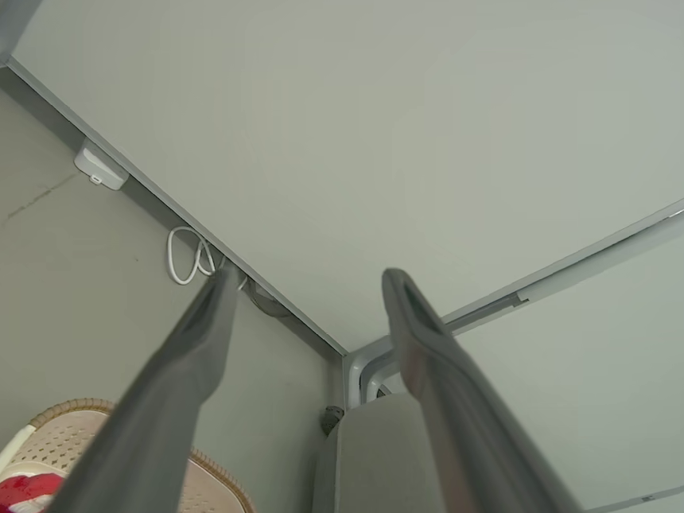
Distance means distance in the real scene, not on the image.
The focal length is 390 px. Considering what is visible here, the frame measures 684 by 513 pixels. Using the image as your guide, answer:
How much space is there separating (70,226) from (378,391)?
79.5cm

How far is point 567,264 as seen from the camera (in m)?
0.813

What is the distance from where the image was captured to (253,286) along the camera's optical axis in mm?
925

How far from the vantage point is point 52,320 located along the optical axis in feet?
1.709

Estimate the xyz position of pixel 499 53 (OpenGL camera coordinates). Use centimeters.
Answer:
(23.7, 30.6, -58.5)

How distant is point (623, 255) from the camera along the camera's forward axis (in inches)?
31.05

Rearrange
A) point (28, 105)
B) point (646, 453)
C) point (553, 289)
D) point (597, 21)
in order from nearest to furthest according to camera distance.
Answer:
point (597, 21) < point (28, 105) < point (553, 289) < point (646, 453)

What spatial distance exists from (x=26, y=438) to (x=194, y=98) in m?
0.529

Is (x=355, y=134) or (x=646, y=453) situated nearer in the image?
(x=355, y=134)

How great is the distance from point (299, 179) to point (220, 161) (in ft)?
0.480

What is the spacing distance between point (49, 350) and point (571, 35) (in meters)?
0.863

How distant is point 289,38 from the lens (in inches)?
22.66

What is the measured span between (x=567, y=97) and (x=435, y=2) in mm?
260

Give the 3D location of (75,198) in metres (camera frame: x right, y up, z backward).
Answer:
(-0.469, 0.103, -0.654)

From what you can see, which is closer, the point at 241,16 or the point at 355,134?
the point at 241,16

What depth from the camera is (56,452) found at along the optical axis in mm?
408

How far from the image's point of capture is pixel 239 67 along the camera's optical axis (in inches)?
23.63

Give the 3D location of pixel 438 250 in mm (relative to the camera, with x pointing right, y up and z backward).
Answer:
(197, 13, -800)

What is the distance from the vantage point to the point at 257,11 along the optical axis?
0.555m

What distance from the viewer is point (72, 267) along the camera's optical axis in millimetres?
587

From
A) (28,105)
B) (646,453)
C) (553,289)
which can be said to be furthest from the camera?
(646,453)

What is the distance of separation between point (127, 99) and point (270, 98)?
0.245m
